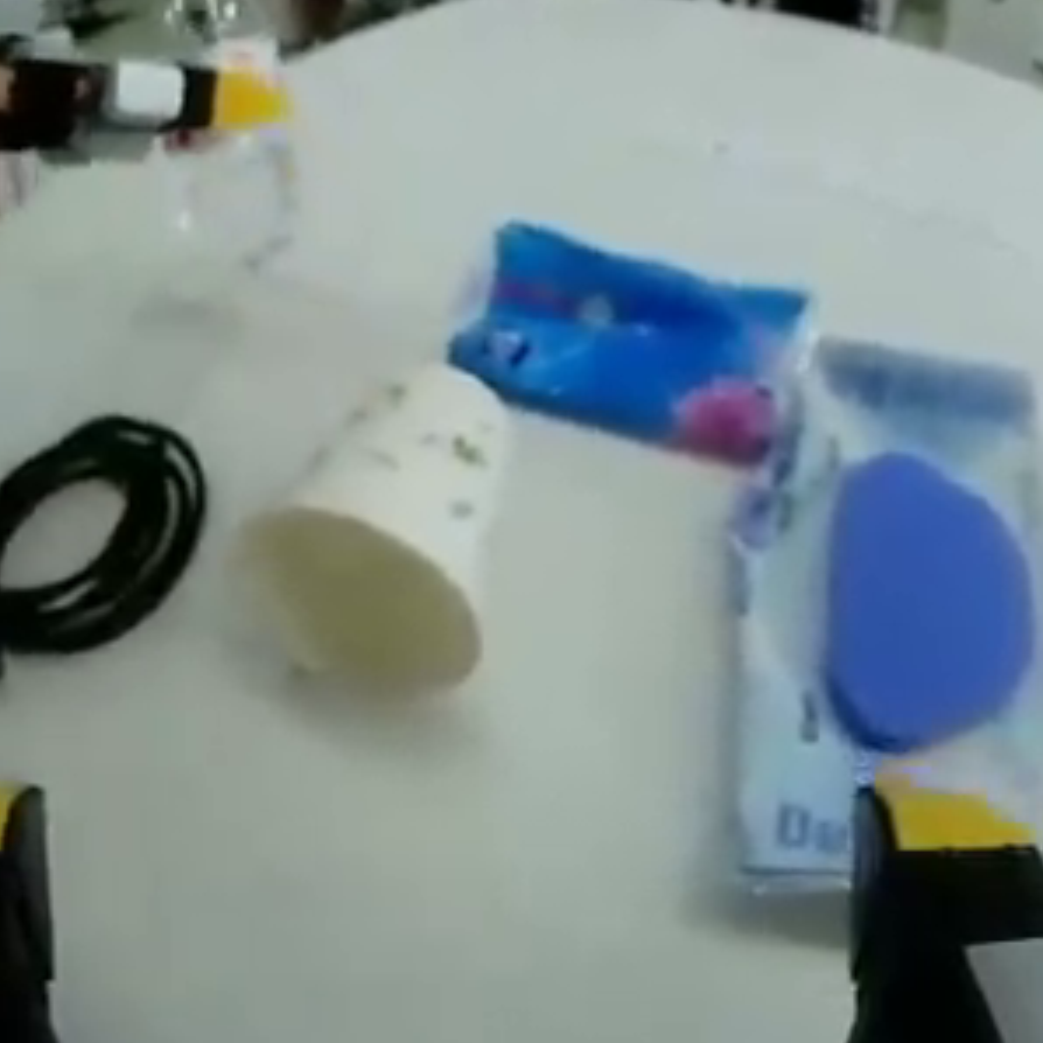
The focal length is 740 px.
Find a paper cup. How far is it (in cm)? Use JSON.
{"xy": [369, 558], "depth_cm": 17.2}
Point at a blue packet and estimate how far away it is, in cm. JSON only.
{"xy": [617, 344], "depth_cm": 28.0}
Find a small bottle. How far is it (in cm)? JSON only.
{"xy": [236, 190], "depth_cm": 31.9}
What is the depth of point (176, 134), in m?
0.270
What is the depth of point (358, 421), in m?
0.203
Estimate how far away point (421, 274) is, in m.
0.364
